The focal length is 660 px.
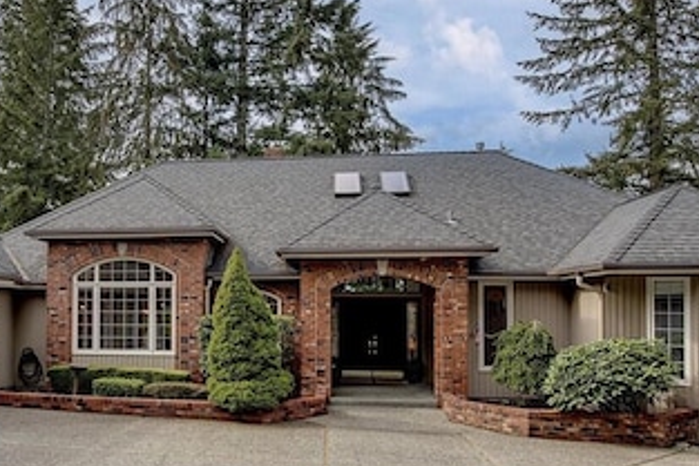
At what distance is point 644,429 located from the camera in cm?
1064

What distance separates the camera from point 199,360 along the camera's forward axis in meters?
12.8

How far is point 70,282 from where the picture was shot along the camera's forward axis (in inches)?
510

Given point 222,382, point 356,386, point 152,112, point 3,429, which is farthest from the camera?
point 152,112

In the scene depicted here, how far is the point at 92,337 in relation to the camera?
42.4 ft

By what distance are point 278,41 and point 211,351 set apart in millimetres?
18446

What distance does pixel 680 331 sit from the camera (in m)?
11.9

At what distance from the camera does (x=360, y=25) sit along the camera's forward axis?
90.6ft

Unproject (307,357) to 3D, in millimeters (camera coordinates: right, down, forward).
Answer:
(-878, 2457, 12940)

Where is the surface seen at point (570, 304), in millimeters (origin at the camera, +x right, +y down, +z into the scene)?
(4228, 1481, 14274)

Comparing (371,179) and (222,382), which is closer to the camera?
(222,382)

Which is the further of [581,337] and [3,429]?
[581,337]

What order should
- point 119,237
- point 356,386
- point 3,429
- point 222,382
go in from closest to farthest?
point 3,429, point 222,382, point 119,237, point 356,386

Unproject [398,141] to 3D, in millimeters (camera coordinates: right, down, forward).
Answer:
(1717, -3585, 28024)

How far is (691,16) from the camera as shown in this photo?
25.3m

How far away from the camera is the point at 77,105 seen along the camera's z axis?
24.6 meters

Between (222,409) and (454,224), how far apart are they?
261 inches

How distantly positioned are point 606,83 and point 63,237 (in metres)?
20.0

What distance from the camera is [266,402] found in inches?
423

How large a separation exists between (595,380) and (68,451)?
771 cm

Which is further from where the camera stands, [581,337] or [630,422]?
[581,337]

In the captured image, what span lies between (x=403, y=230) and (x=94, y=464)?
785cm

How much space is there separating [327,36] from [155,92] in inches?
280
